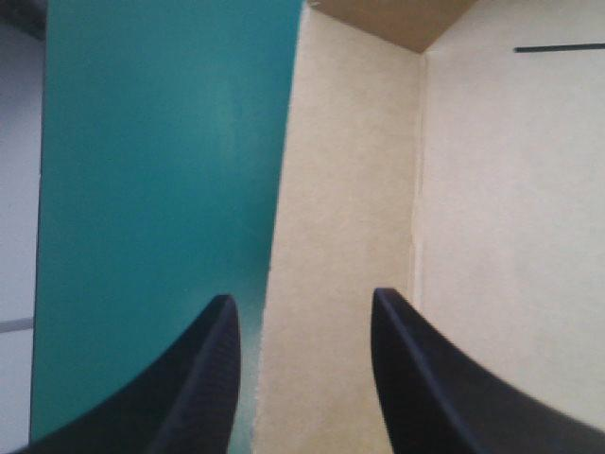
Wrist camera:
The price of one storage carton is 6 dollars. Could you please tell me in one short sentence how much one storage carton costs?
One storage carton costs 6 dollars.
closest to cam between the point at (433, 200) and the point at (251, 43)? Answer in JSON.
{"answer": "point at (433, 200)"}
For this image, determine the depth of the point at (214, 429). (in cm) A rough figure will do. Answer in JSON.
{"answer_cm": 9}
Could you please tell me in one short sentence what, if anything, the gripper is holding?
The gripper does not appear to be holding anything.
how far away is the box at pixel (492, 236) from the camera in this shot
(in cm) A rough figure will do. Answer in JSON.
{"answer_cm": 30}
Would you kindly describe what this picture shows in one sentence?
Two dark gripper fingers are seen in front of what looks like an open cardboard box with a plain tan interior, beside a teal surface.
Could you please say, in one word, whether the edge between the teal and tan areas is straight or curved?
Straight
